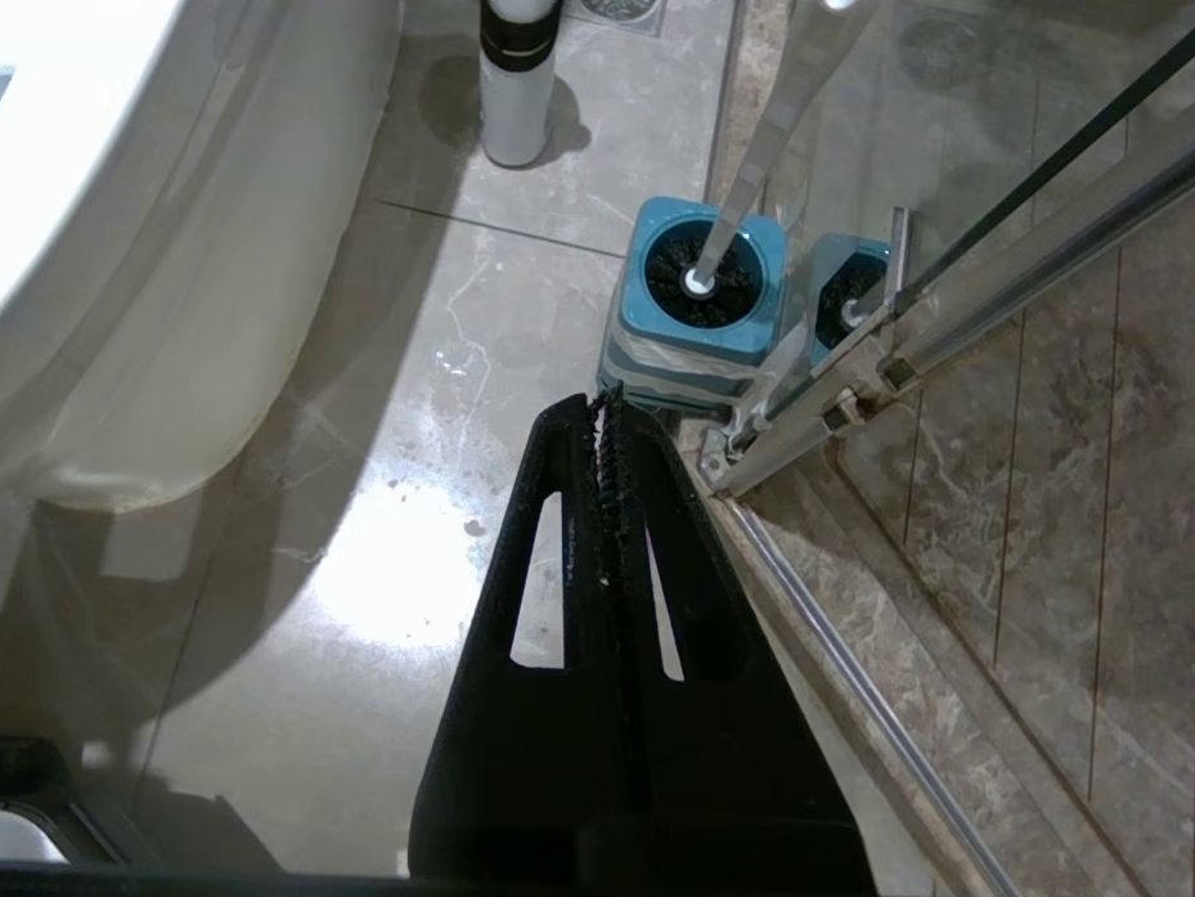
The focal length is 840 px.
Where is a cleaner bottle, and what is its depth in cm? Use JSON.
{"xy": [506, 113], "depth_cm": 65.0}
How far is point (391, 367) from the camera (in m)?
0.665
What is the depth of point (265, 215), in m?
0.550
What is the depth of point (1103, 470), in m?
0.630
